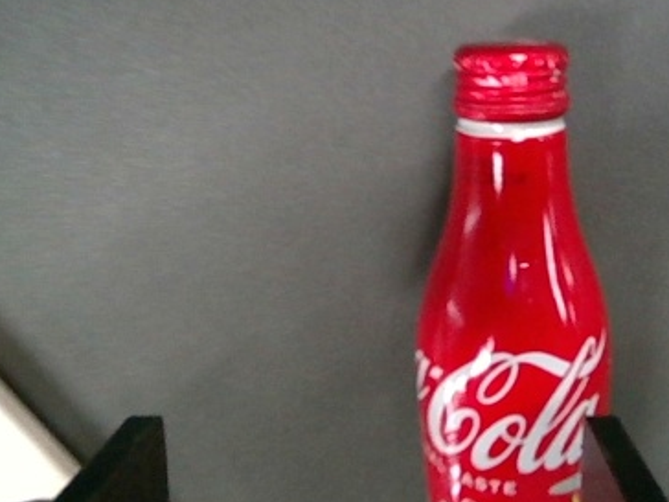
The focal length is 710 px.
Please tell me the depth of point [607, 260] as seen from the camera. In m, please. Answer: 0.198 metres.
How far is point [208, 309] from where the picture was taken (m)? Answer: 0.226 metres.
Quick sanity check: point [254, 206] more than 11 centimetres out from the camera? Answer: Yes.
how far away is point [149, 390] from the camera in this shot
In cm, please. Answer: 23.9 centimetres.
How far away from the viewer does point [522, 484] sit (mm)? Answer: 175 millimetres.
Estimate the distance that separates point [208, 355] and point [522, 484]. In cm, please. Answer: 10.5 centimetres.
